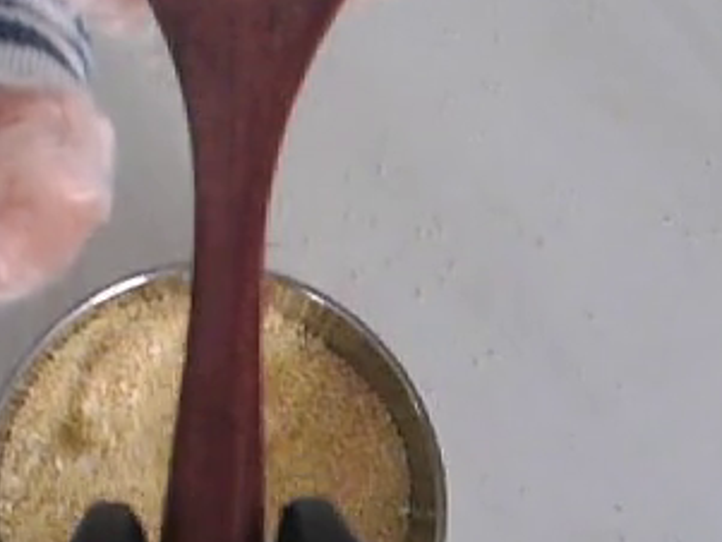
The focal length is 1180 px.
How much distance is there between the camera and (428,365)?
1.417ft

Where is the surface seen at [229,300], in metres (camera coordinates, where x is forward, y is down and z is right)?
(0.113, 0.003, -0.013)

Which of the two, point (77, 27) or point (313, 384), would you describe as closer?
point (77, 27)

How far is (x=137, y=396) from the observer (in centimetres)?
36.5

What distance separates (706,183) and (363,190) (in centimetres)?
13.2

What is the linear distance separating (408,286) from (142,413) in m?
0.12

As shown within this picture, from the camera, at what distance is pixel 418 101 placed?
0.46 meters

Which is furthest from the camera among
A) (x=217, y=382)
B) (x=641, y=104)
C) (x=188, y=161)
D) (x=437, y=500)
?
(x=641, y=104)

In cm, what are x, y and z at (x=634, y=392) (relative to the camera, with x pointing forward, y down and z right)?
(44.2, 4.4, 9.7)

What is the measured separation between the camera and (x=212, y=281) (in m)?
0.11

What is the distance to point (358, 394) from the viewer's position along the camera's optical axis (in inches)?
14.87

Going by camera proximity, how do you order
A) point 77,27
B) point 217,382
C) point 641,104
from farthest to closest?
point 641,104
point 77,27
point 217,382

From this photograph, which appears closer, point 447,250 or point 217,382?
point 217,382

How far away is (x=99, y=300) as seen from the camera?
1.160ft

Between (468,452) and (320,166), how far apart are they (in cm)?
11.9

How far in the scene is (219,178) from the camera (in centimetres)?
12.1

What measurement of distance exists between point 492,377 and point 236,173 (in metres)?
0.32

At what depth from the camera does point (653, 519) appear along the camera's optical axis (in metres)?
0.43

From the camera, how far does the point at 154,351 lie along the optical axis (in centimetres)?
36.8

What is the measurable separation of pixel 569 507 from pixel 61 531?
0.18 m

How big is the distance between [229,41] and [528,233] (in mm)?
336

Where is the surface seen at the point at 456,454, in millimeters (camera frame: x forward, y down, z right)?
(423, 65, 33)
